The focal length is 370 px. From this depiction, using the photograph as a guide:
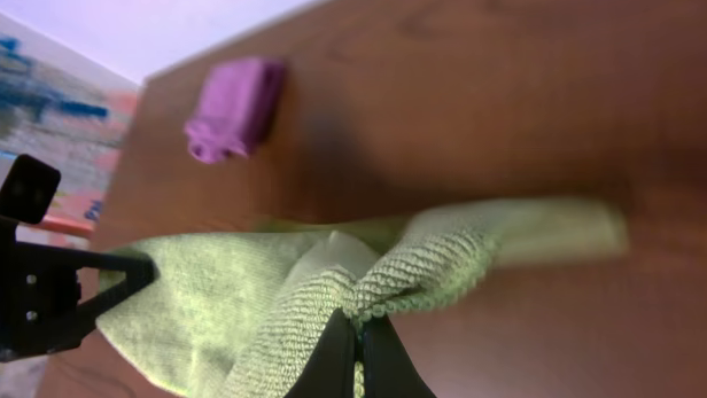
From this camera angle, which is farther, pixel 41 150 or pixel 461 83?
pixel 41 150

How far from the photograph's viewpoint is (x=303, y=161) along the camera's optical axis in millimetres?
444

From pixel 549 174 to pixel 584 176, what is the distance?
0.023 metres

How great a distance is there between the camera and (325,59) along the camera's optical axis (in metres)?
0.481

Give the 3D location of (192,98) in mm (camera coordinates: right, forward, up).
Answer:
(-297, 685, 187)

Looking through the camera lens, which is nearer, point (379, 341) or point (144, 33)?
point (379, 341)

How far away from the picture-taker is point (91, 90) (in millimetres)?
985

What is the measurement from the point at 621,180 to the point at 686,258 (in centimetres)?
5.9

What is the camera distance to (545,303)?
0.826 feet

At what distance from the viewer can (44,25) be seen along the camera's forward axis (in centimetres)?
85.3

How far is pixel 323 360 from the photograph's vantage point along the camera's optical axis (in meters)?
0.070

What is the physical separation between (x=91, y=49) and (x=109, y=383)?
0.794m

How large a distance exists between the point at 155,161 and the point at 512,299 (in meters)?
0.664

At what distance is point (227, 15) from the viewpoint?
641 millimetres

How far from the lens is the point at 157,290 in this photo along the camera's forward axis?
0.235 meters

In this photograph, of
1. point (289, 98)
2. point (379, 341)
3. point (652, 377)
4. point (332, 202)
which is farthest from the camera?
point (289, 98)

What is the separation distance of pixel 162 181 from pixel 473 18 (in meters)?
0.559

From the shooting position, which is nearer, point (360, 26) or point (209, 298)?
point (209, 298)

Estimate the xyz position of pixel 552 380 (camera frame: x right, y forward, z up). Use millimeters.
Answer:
(128, 237, -116)

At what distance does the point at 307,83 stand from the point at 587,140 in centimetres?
33.8

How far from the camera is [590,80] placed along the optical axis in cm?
27.8

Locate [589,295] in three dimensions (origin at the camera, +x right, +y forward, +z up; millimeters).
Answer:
(153, 239, -62)

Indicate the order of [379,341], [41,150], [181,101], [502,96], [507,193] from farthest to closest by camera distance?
[41,150] → [181,101] → [502,96] → [507,193] → [379,341]
